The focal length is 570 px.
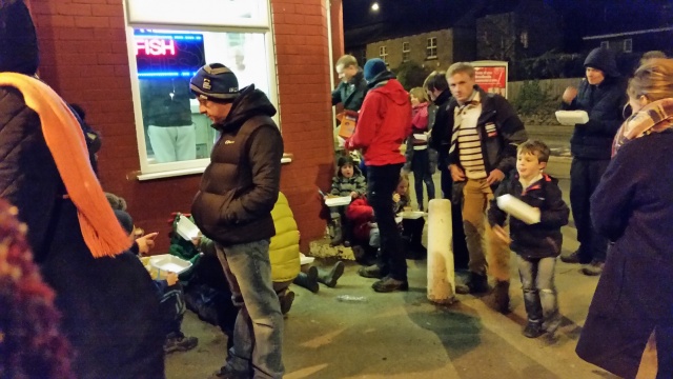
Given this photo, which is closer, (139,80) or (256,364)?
(256,364)

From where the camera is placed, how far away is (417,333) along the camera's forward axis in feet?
15.0

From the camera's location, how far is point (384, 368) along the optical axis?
13.2 ft

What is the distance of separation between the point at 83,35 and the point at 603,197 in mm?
4451

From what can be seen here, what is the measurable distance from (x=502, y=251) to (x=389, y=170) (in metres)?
1.24

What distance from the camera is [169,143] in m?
5.85

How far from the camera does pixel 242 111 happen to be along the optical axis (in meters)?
3.34

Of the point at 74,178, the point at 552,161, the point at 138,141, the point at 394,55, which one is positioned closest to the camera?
the point at 74,178

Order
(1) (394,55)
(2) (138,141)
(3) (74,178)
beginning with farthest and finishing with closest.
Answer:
1. (1) (394,55)
2. (2) (138,141)
3. (3) (74,178)

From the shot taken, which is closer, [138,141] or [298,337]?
[298,337]

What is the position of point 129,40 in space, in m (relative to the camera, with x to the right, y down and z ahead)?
(-1.94, -1.39, 5.34)

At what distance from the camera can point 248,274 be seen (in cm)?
343

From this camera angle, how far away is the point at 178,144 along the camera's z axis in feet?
19.5

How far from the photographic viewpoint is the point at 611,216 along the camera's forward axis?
264 cm

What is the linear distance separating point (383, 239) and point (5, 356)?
3.90m

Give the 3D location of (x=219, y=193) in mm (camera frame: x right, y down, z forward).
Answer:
(-699, 22, 3400)

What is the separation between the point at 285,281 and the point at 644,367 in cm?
268

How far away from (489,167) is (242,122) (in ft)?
8.36

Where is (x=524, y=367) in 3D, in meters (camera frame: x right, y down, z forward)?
(1.31, 1.24, 3.97)

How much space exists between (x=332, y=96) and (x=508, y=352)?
385cm

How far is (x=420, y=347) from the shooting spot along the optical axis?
4.31 m

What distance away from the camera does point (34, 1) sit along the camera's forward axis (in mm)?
4816

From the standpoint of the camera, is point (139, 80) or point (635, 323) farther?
point (139, 80)
